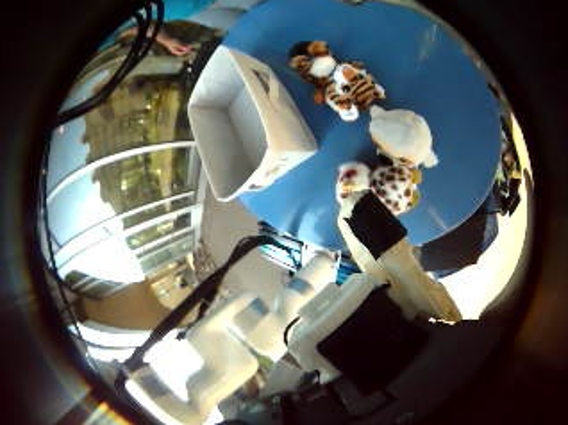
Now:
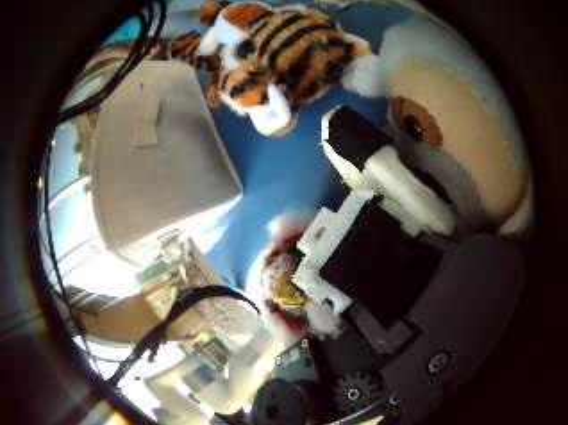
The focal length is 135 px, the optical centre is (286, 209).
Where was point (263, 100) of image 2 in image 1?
[348, 108]
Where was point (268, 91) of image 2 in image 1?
[351, 106]
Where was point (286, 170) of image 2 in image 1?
[346, 137]
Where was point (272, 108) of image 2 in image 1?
[351, 111]
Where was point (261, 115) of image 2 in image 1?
[345, 112]
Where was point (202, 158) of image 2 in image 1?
[301, 126]
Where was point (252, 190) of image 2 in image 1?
[324, 148]
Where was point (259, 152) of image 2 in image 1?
[331, 128]
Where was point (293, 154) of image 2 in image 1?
[350, 130]
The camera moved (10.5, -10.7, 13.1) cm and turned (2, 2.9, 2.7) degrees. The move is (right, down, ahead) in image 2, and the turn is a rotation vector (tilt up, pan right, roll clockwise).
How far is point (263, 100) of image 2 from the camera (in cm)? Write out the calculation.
Same point in image 1: (348, 108)
Lens distortion: too large to triangulate
Depth ≈ 6.7 cm
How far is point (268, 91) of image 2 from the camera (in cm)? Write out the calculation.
Same point in image 1: (351, 106)
Lens distortion: too large to triangulate
Depth ≈ 6.1 cm
